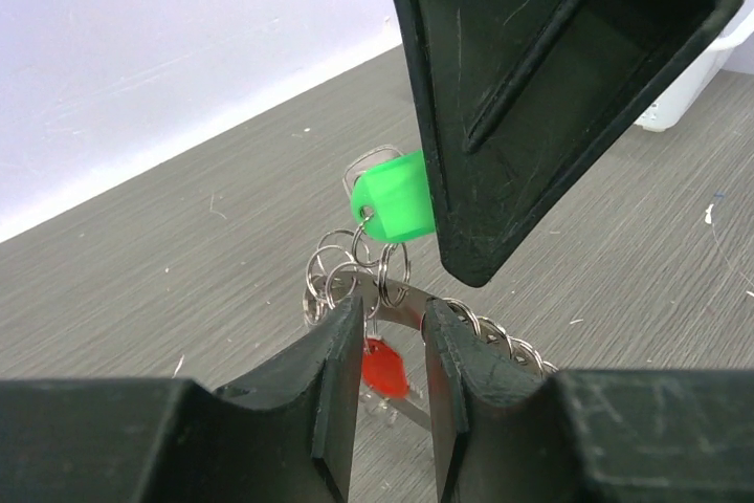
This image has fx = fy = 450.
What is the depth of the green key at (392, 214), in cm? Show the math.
Actual size ≈ 2.2 cm
Edges: (384, 163), (397, 242)
Size in pixels = √((397 − 384)² + (242 − 163)²) = 80 px
Depth = focal length × actual size ÷ size in pixels = 450 × 2.2 ÷ 80 = 12.4 cm
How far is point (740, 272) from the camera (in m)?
0.33
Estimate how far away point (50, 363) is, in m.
0.36
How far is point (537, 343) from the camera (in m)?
0.31
